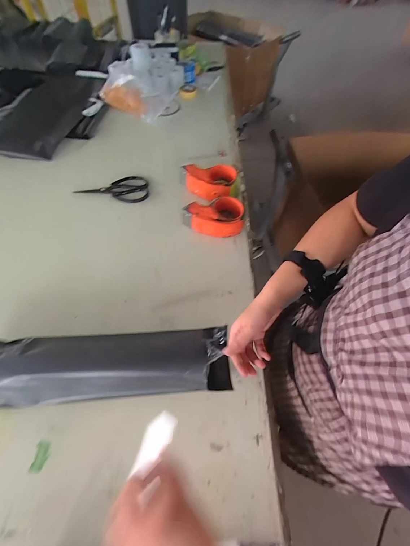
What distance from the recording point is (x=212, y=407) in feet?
1.427

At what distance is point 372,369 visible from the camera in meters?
0.244

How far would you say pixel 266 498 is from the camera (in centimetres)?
38.1

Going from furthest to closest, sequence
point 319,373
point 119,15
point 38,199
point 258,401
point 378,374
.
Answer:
point 119,15, point 38,199, point 258,401, point 319,373, point 378,374

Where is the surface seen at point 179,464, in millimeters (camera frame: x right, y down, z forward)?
(-31, 234, 291)

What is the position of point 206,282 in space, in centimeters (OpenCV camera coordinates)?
(0.4, 2.2, 56.8)

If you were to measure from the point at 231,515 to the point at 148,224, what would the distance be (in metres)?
0.630

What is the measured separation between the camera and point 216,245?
630mm

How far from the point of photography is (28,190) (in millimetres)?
737

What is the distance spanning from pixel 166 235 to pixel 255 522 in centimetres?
59.4

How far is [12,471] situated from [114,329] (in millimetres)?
262

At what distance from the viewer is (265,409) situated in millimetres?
441

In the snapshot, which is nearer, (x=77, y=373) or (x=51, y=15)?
(x=77, y=373)

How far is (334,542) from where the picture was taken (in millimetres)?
841

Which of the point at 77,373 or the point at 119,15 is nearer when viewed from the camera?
the point at 77,373

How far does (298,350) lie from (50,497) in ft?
1.522

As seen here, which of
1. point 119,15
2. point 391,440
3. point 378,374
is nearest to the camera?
point 391,440

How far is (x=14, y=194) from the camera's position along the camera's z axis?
0.742 m

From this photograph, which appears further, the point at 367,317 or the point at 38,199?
the point at 38,199

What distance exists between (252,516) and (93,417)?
11.96 inches

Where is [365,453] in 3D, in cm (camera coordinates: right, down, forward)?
(16.3, 18.3, 24.1)

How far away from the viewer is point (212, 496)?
0.377 m

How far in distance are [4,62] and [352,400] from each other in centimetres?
181.2
